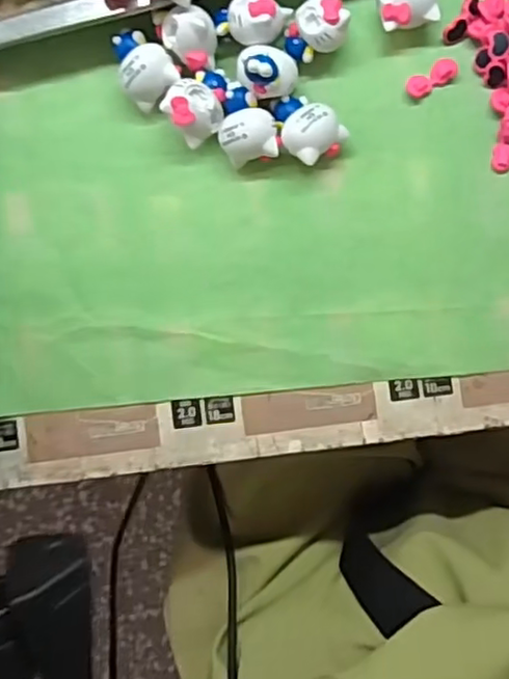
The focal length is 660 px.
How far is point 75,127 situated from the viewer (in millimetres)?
299

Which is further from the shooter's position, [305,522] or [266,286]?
[305,522]

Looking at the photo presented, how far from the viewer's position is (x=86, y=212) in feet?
0.995

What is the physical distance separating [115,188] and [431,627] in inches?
9.89

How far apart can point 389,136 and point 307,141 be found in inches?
1.61

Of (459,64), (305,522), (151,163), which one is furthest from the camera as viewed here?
(305,522)

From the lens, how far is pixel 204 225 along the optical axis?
0.294 meters

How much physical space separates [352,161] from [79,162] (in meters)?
0.122

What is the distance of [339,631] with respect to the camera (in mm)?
368

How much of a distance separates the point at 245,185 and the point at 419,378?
0.114 meters

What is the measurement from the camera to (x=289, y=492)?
0.425 m

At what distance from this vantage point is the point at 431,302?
0.918ft

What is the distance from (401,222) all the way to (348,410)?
0.279 feet

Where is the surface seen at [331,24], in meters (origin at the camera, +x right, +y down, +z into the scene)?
(0.032, -0.130, 0.256)

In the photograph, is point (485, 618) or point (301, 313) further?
point (485, 618)

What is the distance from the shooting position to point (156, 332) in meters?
0.302

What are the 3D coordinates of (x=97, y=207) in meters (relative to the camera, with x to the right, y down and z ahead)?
(-0.068, -0.061, 0.302)

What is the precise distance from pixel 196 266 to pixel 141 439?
0.080 m

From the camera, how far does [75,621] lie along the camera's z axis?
1.002ft

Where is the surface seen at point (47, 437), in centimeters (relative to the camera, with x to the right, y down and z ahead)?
(-8.9, 4.0, 31.6)

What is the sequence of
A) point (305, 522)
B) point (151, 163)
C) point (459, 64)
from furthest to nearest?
point (305, 522)
point (151, 163)
point (459, 64)

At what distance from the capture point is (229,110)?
0.277 meters

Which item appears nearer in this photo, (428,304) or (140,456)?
(428,304)
